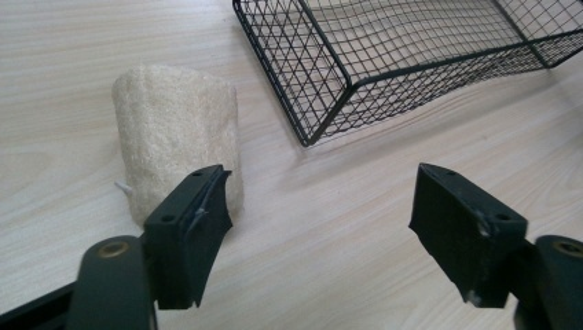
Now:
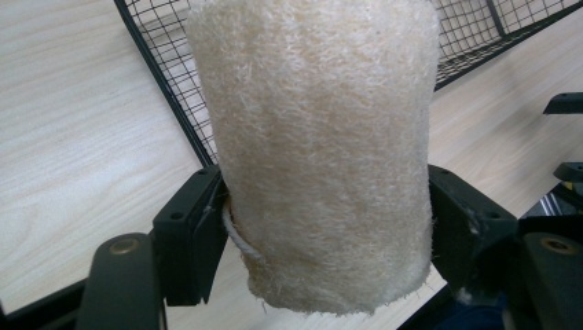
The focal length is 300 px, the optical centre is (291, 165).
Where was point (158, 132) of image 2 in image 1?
[249, 91]
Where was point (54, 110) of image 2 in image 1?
[163, 60]
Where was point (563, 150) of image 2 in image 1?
out of view
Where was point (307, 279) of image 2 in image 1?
moved
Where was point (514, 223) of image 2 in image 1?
on the gripper
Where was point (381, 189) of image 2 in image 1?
moved
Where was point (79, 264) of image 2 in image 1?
[152, 199]
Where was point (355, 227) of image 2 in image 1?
moved
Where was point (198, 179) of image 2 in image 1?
on the gripper
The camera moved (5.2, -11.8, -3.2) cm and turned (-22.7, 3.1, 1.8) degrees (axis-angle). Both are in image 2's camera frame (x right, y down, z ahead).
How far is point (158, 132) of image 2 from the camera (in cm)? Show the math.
Same point in image 1: (249, 91)
Lens distortion: small
Corrected for the turn = (249, 91) rotated by (22.7, -3.1, -1.8) degrees = (216, -57)
Shift in y = -57 − 132 = -189 px
Pixels from centre = -57 − 165 = -222 px
Depth = (focal length × move down − pixels from centre × move ahead) / shift = (300 × (-11.8) − (-222) × (-3.2)) / (-189) = (-3540 − 710.4) / (-189) = -4250.4 / (-189) = 22.5 cm
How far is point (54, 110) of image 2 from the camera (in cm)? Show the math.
Same point in image 1: (163, 60)
Lens distortion: small
Corrected for the turn = (163, 60) rotated by (22.7, -3.1, -1.8) degrees = (98, -105)
Shift in y = -105 − 110 = -215 px
Pixels from centre = -105 − 165 = -270 px
Depth = (focal length × move down − pixels from centre × move ahead) / shift = (300 × (-11.8) − (-270) × (-3.2)) / (-215) = (-3540 − 864) / (-215) = -4404 / (-215) = 20.5 cm
